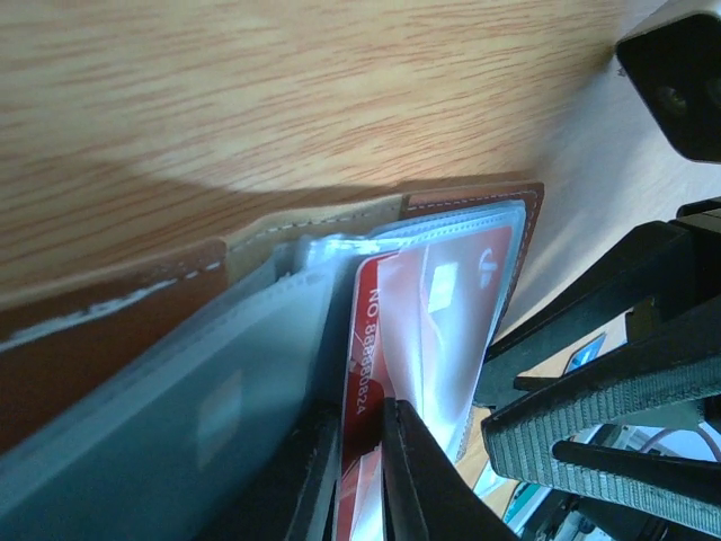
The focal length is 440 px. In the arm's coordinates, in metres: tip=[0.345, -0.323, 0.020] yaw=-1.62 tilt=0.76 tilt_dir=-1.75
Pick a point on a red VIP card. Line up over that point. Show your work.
Red VIP card: pixel (426, 303)
Where the gripper would land: (359, 423)
Error right in the image: about 0.019 m
Error up in the image: about 0.023 m
Image right, in the arm's axes = (cos(yaw), sin(yaw)) = (cos(-1.62), sin(-1.62)) = (-0.049, -0.999)
Image up, in the arm's axes = (-sin(yaw), cos(yaw)) = (0.999, -0.049)
Move = error right * image right + error up * image up = 0.019 * (-0.049, -0.999) + 0.023 * (0.999, -0.049) = (0.022, -0.020) m
Goal = tip + move = (0.345, -0.323) + (0.022, -0.020) = (0.367, -0.343) m
Length of the move = sqrt(0.022^2 + (-0.020)^2) = 0.030 m
Lined up before moving (within 0.02 m)? 0.030 >= 0.02, so no
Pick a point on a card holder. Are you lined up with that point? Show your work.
Card holder: pixel (71, 331)
Where the gripper would land: (359, 423)
Error right in the image: about -0.042 m
Error up in the image: about 0.042 m
Image right, in the arm's axes = (cos(yaw), sin(yaw)) = (cos(-1.62), sin(-1.62)) = (-0.049, -0.999)
Image up, in the arm's axes = (-sin(yaw), cos(yaw)) = (0.999, -0.049)
Move = error right * image right + error up * image up = -0.042 * (-0.049, -0.999) + 0.042 * (0.999, -0.049) = (0.044, 0.040) m
Goal = tip + move = (0.345, -0.323) + (0.044, 0.040) = (0.389, -0.283) m
Length of the move = sqrt(0.044^2 + 0.040^2) = 0.059 m
Lined up (within 0.02 m)? 0.059 >= 0.02, so no
